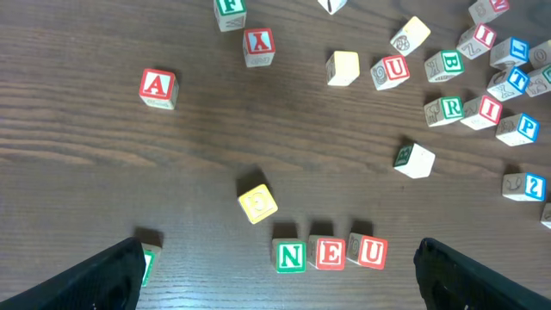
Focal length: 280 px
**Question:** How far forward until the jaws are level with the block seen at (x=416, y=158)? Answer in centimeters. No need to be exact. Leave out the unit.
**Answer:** 22

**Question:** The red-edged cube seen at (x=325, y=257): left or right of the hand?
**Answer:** right

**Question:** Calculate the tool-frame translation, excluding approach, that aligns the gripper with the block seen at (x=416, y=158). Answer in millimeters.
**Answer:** right by 160 and down by 73

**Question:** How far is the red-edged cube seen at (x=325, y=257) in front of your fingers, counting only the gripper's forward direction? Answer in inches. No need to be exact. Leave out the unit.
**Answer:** 5

